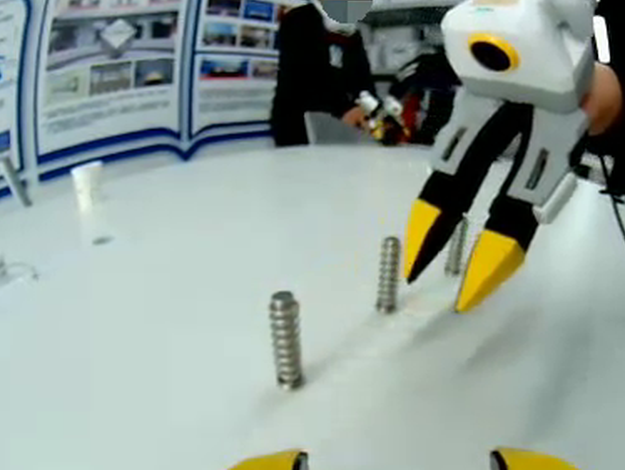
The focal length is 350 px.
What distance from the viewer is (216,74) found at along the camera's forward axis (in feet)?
7.082

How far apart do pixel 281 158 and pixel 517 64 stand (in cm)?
94.9

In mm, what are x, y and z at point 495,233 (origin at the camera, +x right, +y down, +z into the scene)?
(92, -3, 162)

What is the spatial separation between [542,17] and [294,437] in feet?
0.778

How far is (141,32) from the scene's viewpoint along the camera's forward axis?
66.89 inches

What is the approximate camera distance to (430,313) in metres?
0.260

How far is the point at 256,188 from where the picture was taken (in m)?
0.678

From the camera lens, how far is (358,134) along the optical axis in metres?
1.563

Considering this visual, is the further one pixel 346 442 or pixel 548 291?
pixel 548 291

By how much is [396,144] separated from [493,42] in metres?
1.481

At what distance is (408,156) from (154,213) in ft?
2.957

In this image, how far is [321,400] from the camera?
0.181 meters

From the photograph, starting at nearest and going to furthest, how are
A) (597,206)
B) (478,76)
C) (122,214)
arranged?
1. (478,76)
2. (122,214)
3. (597,206)

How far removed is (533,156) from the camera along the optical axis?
0.160 m

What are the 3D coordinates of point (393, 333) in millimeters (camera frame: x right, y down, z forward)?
(56, 69, 236)

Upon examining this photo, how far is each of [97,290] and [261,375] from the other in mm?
217

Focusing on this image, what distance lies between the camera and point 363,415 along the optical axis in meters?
0.168

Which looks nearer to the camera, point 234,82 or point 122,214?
point 122,214

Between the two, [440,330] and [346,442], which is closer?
[346,442]

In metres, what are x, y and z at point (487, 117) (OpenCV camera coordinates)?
(0.100, -0.074, 0.188)

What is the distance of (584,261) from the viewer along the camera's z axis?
357 mm

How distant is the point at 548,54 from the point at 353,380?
206mm

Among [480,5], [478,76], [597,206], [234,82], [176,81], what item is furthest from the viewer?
[234,82]
